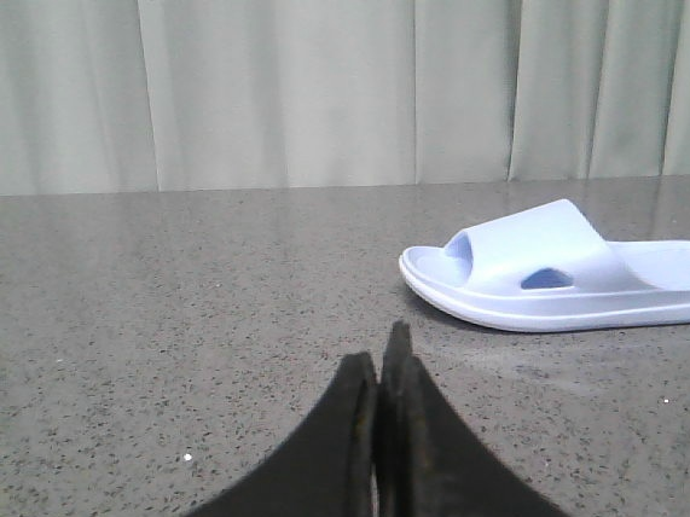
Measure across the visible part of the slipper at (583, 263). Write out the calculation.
Actual span: about 7.2 cm
Opposite edges: (580, 213), (588, 327)
Apparent span = sqrt((588 - 580)^2 + (327 - 213)^2) = 114 px
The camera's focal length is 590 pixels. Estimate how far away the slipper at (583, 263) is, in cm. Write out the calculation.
Depth = focal length * actual span / apparent span = 590 * 7.2 / 114 = 37.3 cm
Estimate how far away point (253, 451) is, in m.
0.261
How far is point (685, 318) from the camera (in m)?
0.357
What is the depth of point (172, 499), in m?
0.235
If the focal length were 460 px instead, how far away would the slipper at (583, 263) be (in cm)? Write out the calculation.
Depth = focal length * actual span / apparent span = 460 * 7.2 / 114 = 29.1 cm
